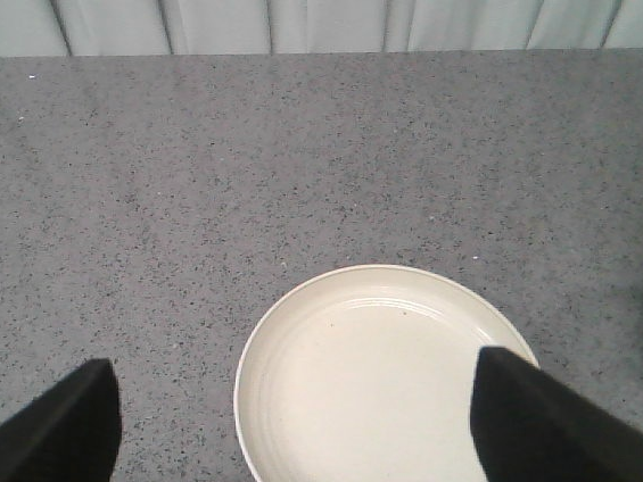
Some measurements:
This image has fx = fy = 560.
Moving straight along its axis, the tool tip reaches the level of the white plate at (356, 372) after 225mm.
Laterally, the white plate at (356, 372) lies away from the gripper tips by 46mm right.
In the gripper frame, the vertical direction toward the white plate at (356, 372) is down.
